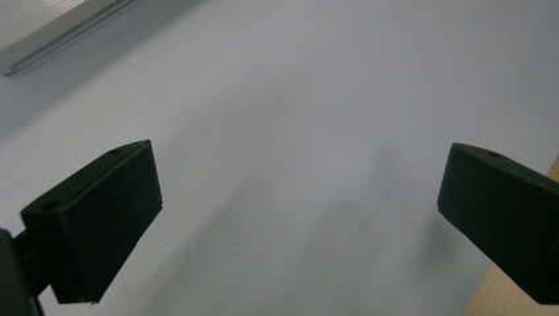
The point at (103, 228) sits 6.5 centimetres from the camera.
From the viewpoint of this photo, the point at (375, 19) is 17.2 centimetres away.
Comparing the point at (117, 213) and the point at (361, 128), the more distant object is the point at (361, 128).
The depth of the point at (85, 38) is 18.1 centimetres.
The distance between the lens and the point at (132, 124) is 14.9 centimetres.
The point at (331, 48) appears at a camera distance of 16.4 centimetres.
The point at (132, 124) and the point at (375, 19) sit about 15.2 centimetres from each other.
